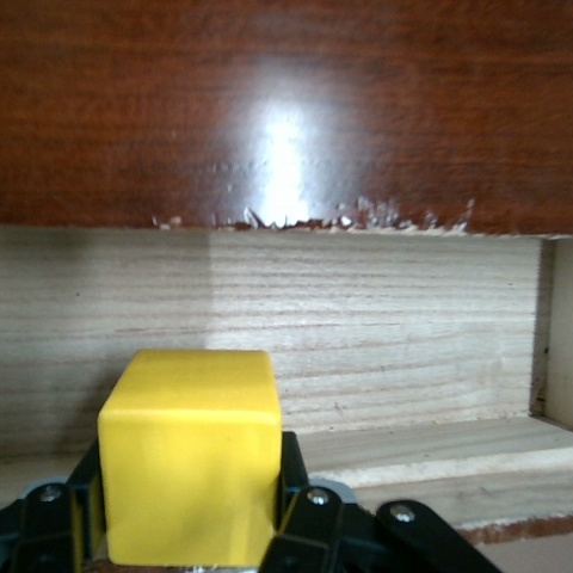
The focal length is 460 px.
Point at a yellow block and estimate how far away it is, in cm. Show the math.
Location: (189, 420)
Opposite edges: (100, 457), (279, 457)
Size in pixels = 279 - 100 = 179 px
True size: about 4.9 cm
Distance = focal length * true size / size in pixels = 460 * 4.9 / 179 = 12.6 cm
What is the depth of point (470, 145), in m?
0.144
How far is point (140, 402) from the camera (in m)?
0.129
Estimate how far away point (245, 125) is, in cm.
13.0
